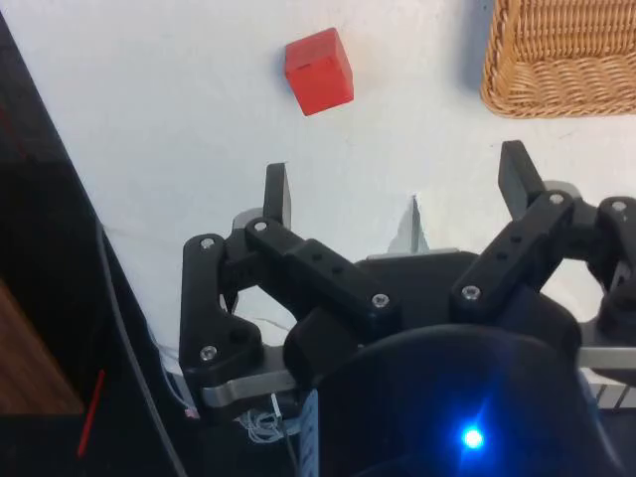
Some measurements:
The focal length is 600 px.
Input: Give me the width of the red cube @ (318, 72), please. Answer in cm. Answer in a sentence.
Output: In reality, the red cube @ (318, 72) is 5.8 cm wide.
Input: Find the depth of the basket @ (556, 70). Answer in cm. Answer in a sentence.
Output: The basket @ (556, 70) appears at a camera distance of 55.4 cm.
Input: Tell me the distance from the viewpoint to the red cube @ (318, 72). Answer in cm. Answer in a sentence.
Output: From the lens, the red cube @ (318, 72) is about 52.6 cm away.
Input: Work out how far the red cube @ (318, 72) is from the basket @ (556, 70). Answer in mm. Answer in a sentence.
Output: As the crow flies, the red cube @ (318, 72) to the basket @ (556, 70) is 219 mm.
